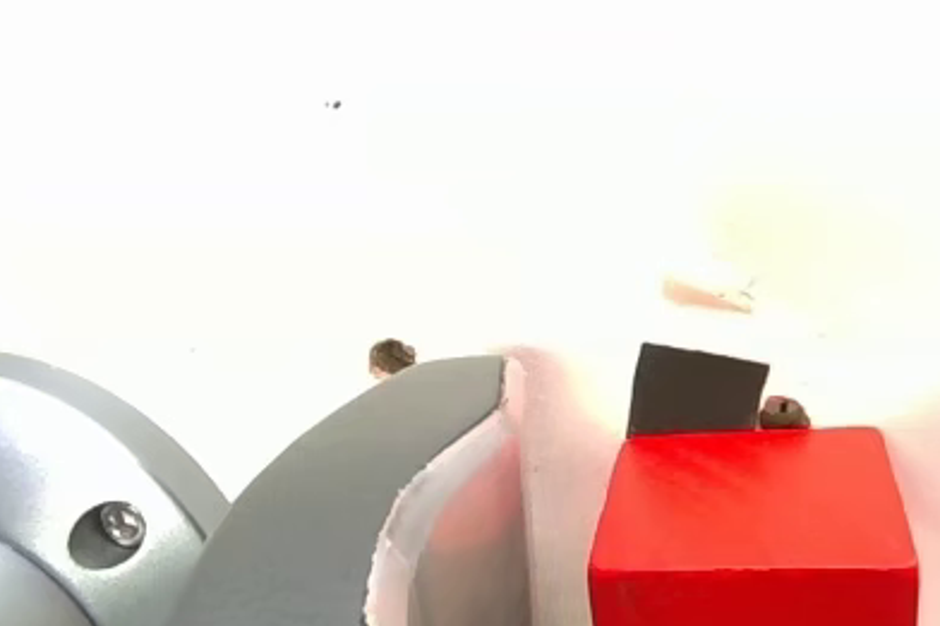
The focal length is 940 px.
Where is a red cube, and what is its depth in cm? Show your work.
Position in the image: (756, 593)
Opposite edges: (591, 594), (917, 594)
Apparent span = 917 - 591 = 326 px
Actual span: about 3.9 cm
Depth = focal length * actual span / apparent span = 940 * 3.9 / 326 = 11.2 cm
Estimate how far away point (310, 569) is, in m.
0.084
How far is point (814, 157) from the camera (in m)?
0.130
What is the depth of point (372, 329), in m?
0.157
